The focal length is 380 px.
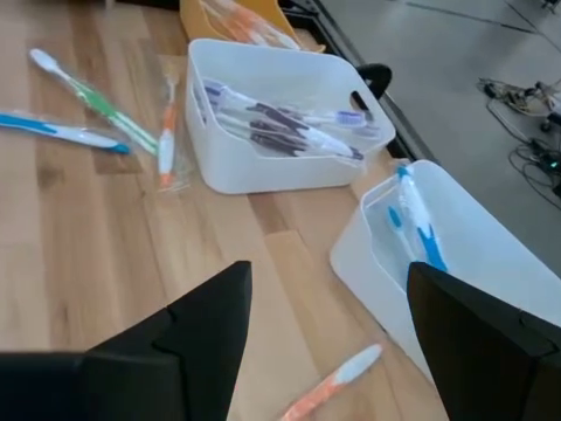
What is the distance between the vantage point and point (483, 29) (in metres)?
3.839

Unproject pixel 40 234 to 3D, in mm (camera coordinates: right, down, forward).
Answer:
(-180, 18, 291)

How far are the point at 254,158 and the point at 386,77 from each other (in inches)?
14.00

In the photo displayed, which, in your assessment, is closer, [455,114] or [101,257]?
[101,257]

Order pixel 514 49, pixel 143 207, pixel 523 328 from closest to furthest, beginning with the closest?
pixel 523 328, pixel 143 207, pixel 514 49

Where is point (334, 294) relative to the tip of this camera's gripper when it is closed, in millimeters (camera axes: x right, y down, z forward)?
(36, 58, 240)

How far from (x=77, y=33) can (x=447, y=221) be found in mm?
456

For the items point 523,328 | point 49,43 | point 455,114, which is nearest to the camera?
point 523,328

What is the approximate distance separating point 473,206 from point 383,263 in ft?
0.343

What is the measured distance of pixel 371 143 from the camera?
1.272 ft

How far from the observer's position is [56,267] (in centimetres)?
28.1

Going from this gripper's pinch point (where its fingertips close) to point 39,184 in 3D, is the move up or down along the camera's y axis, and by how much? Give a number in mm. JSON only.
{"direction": "up", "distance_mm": 40}

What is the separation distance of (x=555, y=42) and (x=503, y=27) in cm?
56.7

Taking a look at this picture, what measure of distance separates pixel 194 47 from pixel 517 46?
457.6cm

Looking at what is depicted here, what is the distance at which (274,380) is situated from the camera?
0.934 ft

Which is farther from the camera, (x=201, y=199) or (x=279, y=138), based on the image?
(x=279, y=138)

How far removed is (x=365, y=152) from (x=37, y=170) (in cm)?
29.5

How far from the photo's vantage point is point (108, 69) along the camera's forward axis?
1.382 feet

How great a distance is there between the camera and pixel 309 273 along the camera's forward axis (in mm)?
353

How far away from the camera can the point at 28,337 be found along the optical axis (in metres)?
0.249

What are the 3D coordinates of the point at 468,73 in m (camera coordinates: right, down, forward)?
(1.563, -1.143, 3.100)

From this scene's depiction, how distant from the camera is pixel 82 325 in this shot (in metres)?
0.264

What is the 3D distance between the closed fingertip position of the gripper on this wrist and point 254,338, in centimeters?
21.0

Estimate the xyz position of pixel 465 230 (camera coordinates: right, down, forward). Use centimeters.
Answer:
(18.7, 2.1, 37.7)

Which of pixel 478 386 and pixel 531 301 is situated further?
pixel 531 301

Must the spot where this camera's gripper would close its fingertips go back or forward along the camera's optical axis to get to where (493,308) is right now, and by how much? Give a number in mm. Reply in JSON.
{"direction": "back", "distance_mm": 35}

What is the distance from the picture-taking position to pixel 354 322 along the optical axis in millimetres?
338
